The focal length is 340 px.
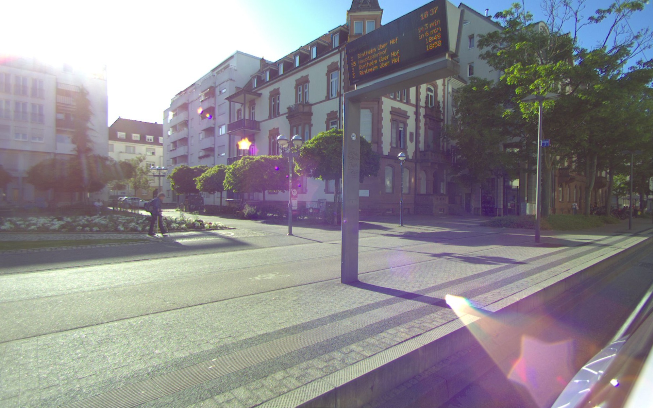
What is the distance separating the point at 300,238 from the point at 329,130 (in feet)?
27.1

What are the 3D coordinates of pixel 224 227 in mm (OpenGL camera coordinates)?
(-4391, -1198, -15283)

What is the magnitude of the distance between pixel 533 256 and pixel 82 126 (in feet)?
165

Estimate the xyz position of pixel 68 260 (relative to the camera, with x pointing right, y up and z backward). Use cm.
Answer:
(-586, -135, -781)

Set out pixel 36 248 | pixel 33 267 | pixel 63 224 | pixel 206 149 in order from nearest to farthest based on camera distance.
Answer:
pixel 33 267, pixel 36 248, pixel 63 224, pixel 206 149

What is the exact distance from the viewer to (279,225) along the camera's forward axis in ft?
55.8

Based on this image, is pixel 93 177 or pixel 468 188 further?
pixel 468 188

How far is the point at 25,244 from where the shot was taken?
958 centimetres

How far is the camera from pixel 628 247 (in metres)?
8.91

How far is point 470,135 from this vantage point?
2869 cm

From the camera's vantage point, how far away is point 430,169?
31.7 metres

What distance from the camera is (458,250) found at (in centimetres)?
852

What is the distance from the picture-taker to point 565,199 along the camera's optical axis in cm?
3795

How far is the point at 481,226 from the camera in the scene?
59.4ft

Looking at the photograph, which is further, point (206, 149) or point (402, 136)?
point (206, 149)

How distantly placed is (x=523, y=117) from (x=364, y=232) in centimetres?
968

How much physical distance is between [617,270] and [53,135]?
51.4 m

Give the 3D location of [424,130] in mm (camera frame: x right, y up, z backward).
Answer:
(9354, 6136, -30918)

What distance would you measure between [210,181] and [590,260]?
90.4ft

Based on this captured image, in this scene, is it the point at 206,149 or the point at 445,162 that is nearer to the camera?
the point at 445,162

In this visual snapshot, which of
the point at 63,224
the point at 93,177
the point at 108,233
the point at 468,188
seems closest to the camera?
the point at 108,233

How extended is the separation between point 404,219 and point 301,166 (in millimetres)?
8372

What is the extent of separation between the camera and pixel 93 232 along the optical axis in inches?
496
